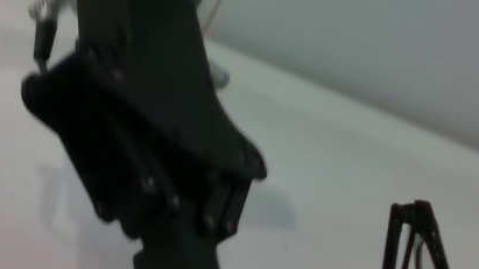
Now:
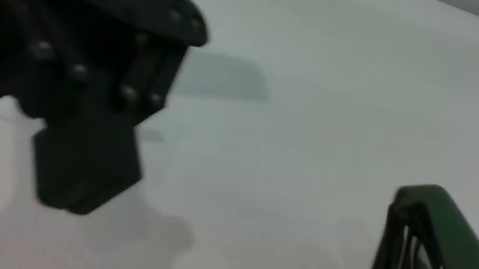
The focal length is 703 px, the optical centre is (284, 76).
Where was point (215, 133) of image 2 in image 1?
[242, 264]
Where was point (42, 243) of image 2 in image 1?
out of view
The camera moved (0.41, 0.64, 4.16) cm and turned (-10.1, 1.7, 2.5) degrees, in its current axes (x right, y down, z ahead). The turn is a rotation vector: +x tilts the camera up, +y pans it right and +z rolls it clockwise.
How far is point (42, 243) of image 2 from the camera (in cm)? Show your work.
Match in image 1: out of view, so can't triangulate
Depth by eye: about 27.6 cm
